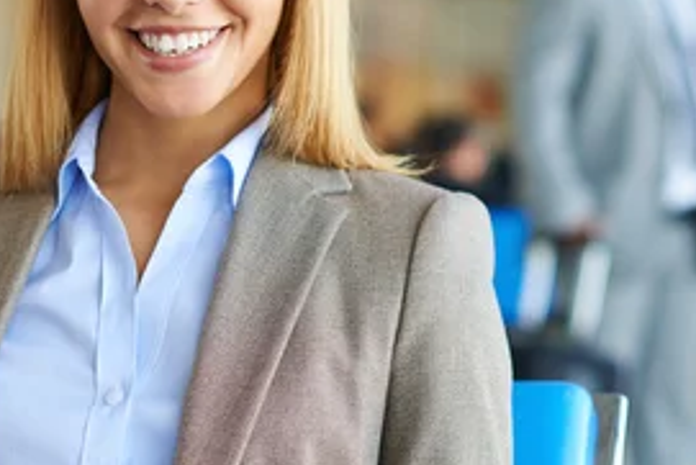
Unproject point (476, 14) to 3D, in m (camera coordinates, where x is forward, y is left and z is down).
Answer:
(18.91, -1.33, -2.26)

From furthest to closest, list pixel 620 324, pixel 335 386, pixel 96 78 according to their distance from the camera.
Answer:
pixel 620 324, pixel 96 78, pixel 335 386

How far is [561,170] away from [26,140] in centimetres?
262

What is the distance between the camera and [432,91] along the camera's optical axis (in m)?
19.6

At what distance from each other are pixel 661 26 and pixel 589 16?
17cm

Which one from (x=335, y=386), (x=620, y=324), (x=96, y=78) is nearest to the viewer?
(x=335, y=386)

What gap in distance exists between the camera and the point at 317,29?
4.78 feet

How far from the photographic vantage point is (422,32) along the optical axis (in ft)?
63.2

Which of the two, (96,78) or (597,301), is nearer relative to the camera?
(96,78)

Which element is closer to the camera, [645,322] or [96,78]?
[96,78]

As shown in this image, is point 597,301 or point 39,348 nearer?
point 39,348

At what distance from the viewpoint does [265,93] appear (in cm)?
153

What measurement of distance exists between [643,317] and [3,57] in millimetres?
7814

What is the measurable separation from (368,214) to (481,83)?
58.5ft

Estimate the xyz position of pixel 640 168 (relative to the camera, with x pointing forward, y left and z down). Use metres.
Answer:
(4.13, -0.66, -0.15)

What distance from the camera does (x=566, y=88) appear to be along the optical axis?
164 inches

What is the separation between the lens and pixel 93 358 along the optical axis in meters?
1.42

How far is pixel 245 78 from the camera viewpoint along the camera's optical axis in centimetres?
151

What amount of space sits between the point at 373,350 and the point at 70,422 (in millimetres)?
240

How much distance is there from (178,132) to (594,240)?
259cm

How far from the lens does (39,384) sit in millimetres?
1424

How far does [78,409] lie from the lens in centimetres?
140

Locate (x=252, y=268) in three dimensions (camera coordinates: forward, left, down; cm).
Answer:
(140, 7, 3)
